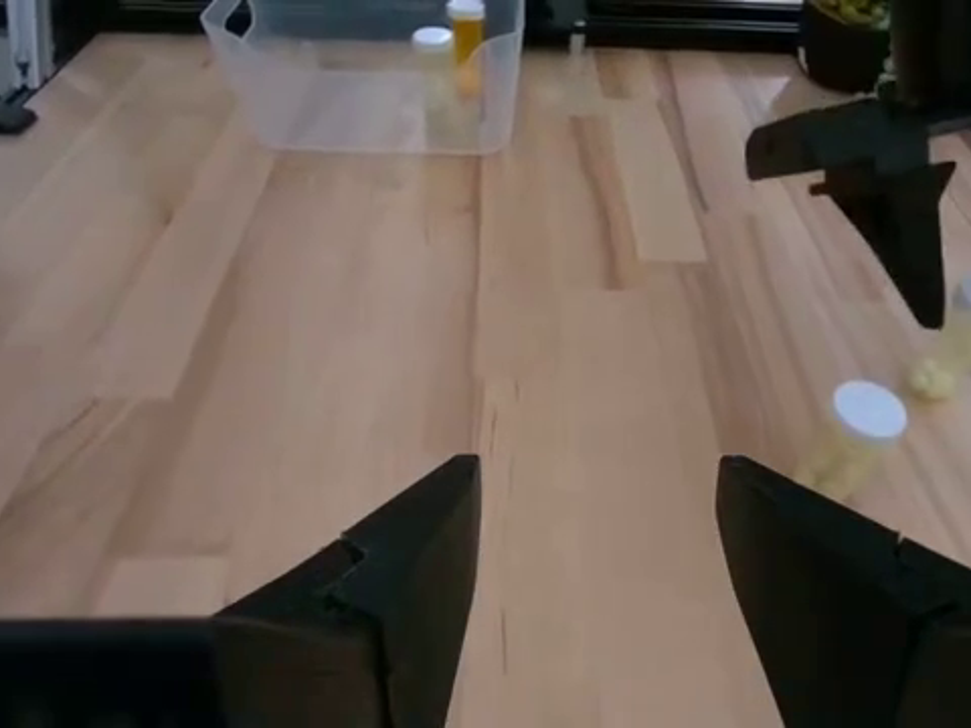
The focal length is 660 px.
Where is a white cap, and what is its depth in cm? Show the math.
Location: (870, 415)
Edges: (832, 399), (907, 424)
Apparent size = sqrt((907 - 832)^2 + (424 - 399)^2) = 79 px
Physical size: about 2.7 cm
Depth = focal length * physical size / apparent size = 660 * 2.7 / 79 = 22.6 cm
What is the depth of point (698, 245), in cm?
39.6
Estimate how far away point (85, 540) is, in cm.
25.0
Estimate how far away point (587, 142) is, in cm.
47.4
